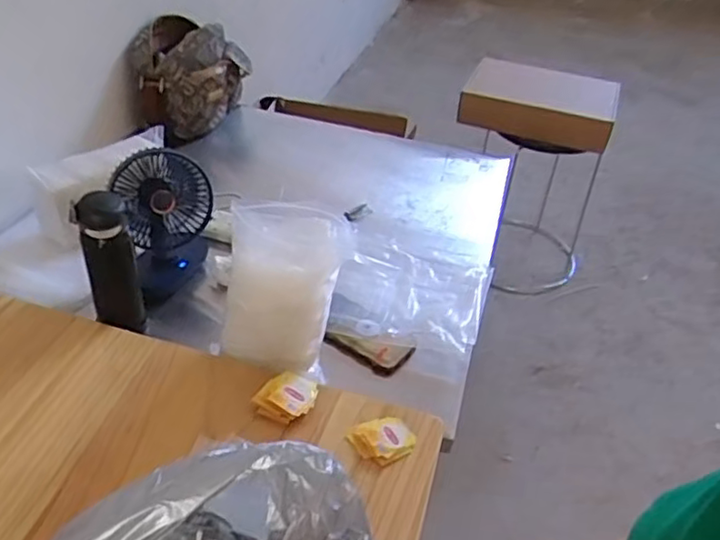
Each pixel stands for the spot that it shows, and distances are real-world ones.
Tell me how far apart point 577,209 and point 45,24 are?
5.311ft

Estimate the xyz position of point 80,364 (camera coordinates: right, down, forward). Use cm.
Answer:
(-35.5, 11.9, 81.1)

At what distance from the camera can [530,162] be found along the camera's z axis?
2102 mm

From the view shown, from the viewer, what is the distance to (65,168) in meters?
1.030

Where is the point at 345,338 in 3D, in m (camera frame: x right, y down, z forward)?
(-0.022, 0.101, 0.940)

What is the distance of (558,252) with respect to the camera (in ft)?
6.511

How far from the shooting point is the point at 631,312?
1.782 metres

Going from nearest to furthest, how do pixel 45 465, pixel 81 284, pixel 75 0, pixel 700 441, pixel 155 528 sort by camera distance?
1. pixel 155 528
2. pixel 45 465
3. pixel 81 284
4. pixel 75 0
5. pixel 700 441

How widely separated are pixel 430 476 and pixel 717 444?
40.18 inches

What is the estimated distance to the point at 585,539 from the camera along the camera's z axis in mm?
1225

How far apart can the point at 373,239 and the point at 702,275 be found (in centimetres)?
135.7

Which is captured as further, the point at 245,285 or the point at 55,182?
the point at 55,182

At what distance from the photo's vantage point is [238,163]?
4.883 ft

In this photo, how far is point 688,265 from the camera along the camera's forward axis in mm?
2030

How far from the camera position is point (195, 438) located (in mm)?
747

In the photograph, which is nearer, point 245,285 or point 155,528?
point 155,528

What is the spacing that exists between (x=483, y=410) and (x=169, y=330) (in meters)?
0.799

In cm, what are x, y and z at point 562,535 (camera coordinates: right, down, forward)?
(38.7, 50.9, 122.3)

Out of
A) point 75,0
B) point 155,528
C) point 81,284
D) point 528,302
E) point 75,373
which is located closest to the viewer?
point 155,528

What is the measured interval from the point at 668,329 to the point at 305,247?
1.351 metres

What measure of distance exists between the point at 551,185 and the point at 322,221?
1.550 meters

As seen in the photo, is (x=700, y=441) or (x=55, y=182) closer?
(x=55, y=182)

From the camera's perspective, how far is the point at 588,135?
1648 millimetres
